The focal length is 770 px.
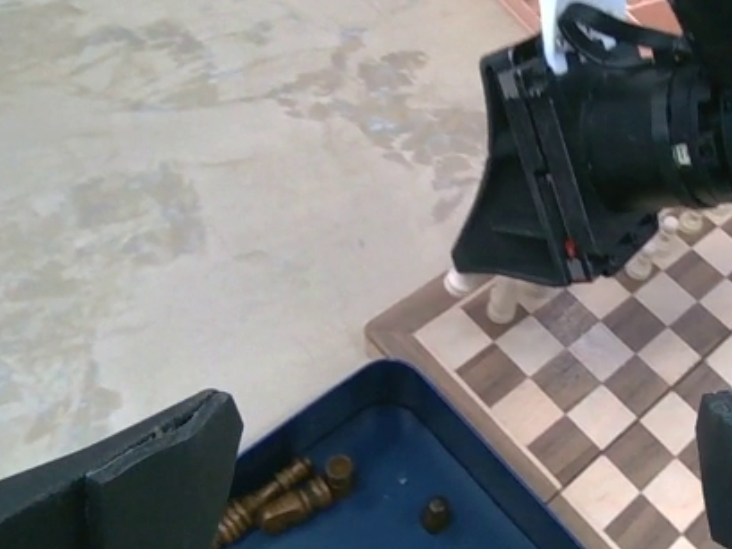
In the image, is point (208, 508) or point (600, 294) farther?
point (600, 294)

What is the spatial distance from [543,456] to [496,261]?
0.118 m

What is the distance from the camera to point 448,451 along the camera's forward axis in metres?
0.425

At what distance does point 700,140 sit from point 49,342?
37.5 centimetres

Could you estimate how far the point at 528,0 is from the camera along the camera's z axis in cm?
64.7

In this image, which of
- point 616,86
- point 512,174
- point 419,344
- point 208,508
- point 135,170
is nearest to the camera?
point 208,508

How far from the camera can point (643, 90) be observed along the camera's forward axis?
10.37 inches

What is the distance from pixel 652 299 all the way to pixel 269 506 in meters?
0.254

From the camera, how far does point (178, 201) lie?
0.531 metres

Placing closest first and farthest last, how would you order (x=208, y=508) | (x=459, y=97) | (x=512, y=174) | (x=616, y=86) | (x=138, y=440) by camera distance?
(x=138, y=440)
(x=208, y=508)
(x=616, y=86)
(x=512, y=174)
(x=459, y=97)

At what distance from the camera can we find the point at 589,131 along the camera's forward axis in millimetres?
280

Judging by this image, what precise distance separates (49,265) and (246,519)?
20.8cm

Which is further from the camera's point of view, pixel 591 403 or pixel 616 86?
pixel 591 403

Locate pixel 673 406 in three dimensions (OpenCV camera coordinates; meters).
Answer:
(0.176, 0.076, 0.418)

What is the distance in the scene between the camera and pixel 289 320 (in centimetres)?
48.0

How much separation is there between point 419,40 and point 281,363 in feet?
1.006

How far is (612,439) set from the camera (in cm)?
40.7

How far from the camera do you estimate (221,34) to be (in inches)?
24.55

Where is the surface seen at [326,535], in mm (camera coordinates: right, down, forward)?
(-19, 134, 405)

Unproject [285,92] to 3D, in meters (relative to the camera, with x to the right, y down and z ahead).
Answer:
(-0.056, -0.134, 0.590)

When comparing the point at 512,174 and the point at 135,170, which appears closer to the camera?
the point at 512,174

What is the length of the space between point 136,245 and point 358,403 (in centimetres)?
18.2

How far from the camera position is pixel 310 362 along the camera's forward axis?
1.524 ft
